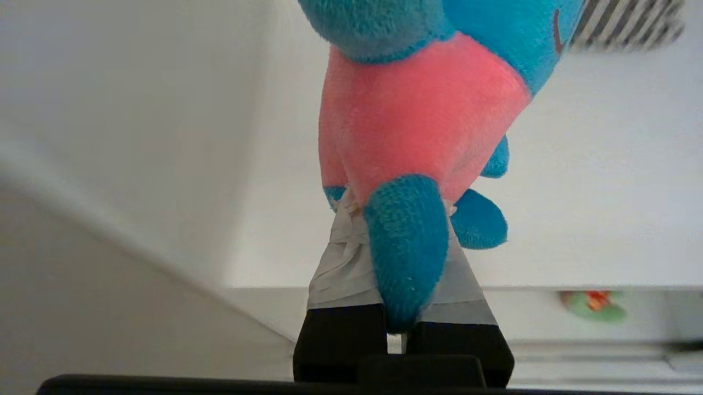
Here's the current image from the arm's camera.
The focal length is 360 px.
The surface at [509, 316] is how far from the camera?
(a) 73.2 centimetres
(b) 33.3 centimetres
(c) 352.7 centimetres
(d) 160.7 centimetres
(a)
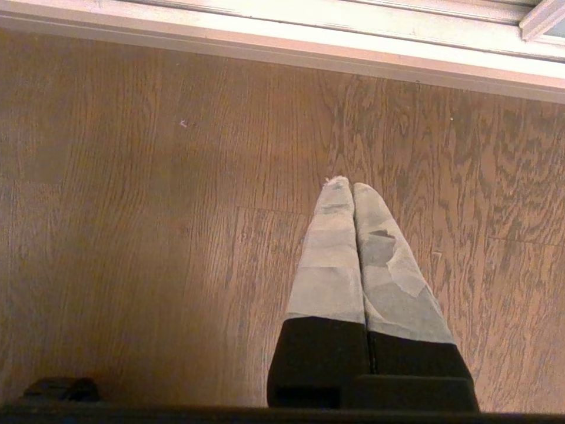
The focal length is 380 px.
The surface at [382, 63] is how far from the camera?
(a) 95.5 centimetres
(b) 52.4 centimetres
(b)
